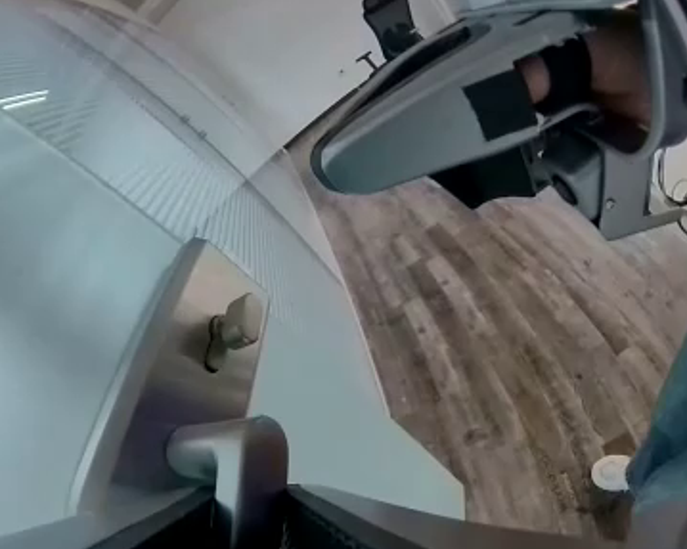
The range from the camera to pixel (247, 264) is 754 millimetres.
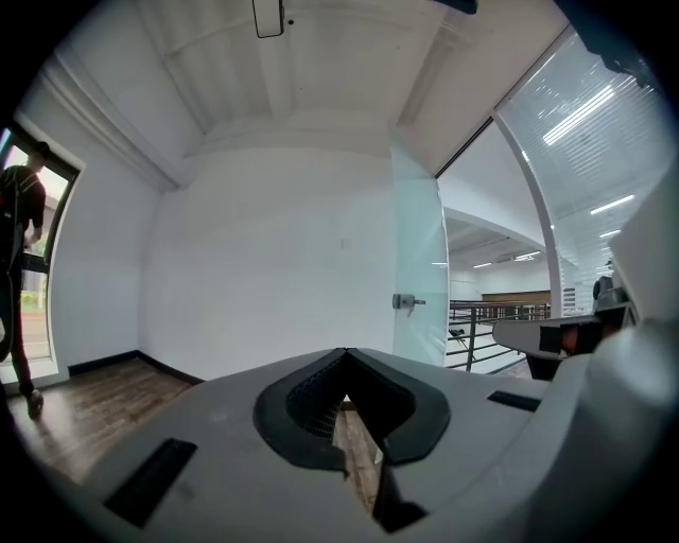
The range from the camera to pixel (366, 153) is 1511 millimetres.
